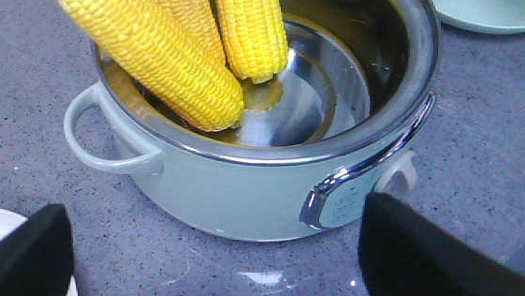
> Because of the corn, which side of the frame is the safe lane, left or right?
right
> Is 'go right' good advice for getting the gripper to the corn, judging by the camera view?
no
